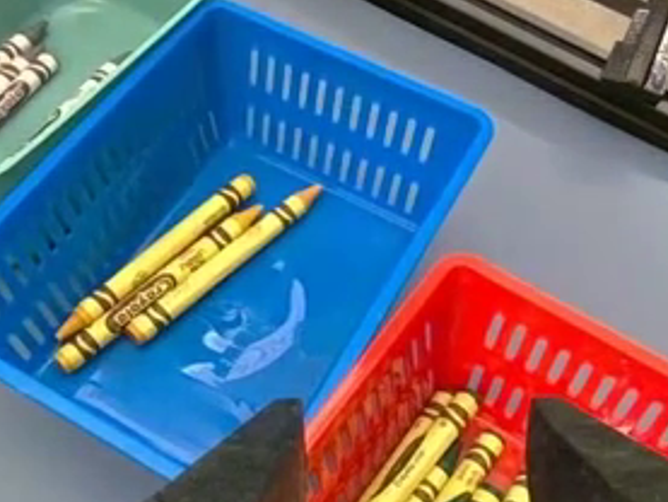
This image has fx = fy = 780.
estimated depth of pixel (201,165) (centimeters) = 31
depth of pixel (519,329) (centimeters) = 22
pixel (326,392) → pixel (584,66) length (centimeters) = 21
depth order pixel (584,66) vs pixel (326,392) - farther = pixel (584,66)
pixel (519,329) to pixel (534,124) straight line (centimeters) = 14
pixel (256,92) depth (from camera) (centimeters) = 30
